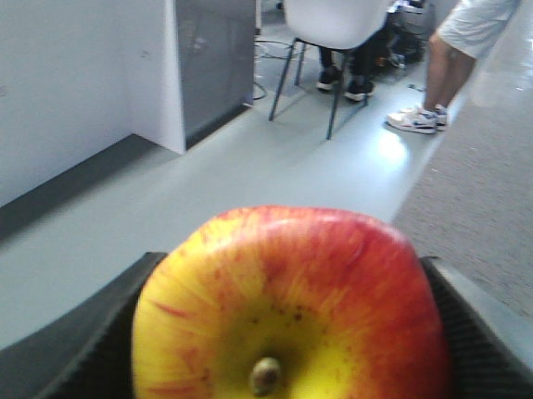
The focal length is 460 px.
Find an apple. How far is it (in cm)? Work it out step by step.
Pixel: (285, 307)
Edges: (137, 307), (436, 307)
Span in the image = 436 - 137 = 299 px
Actual span ~ 5.9 cm
Depth = focal length * actual span / span in the image = 460 * 5.9 / 299 = 9.1 cm
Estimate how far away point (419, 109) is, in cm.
264.2
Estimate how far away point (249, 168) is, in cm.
221.1
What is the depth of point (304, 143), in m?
2.430
